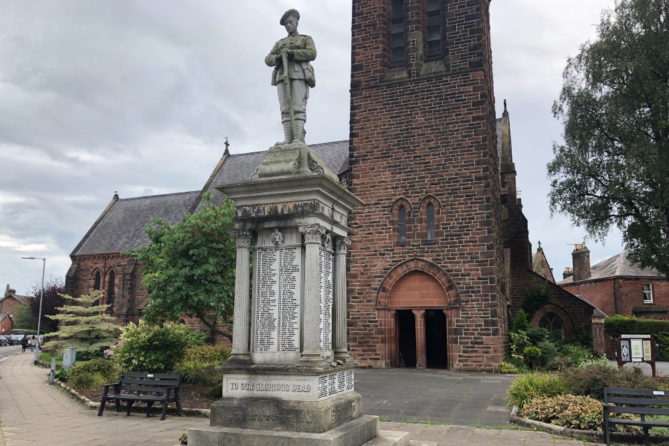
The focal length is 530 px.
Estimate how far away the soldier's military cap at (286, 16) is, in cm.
875.8
